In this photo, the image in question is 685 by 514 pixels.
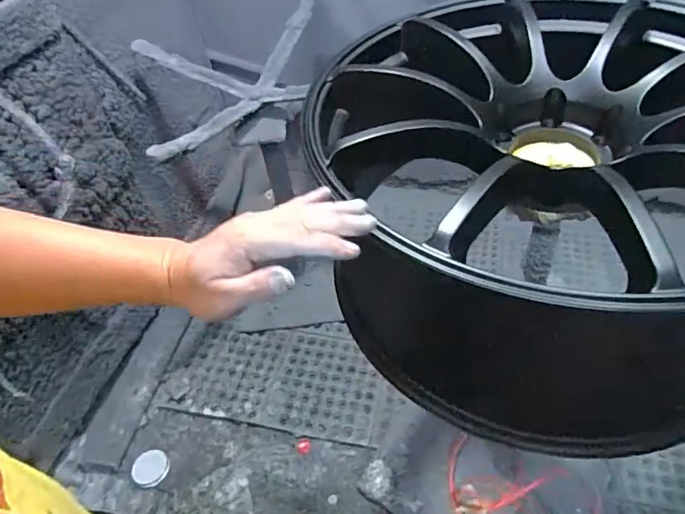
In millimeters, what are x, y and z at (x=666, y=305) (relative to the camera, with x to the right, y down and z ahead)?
(229, 34, 347)

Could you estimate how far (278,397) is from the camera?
1525 mm

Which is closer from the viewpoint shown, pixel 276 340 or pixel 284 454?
pixel 284 454

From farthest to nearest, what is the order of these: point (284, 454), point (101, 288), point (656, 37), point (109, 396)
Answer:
point (109, 396), point (284, 454), point (656, 37), point (101, 288)

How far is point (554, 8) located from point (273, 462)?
4.109 feet

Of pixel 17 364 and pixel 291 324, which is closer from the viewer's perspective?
pixel 17 364

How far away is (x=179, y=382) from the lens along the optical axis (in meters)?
1.590

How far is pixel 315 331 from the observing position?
5.438 feet

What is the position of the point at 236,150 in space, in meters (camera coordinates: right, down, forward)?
(-0.383, -0.391, 1.848)

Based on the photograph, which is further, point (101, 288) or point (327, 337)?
point (327, 337)

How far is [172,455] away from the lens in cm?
146.1

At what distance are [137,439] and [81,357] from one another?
28.0 cm

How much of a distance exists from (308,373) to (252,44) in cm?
112.1

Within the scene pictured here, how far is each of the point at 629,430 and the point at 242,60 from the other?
165.3 cm

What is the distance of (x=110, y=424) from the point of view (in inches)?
59.95

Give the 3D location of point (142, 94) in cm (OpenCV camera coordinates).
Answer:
(-58.9, -48.3, 150.3)

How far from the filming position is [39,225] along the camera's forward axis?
16.50 inches

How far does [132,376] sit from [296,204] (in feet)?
4.488

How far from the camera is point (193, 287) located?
0.399 metres

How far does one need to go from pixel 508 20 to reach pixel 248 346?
1237mm

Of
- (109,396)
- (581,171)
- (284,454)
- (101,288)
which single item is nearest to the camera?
(101,288)

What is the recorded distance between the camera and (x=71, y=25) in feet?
4.054

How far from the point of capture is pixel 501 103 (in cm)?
65.5
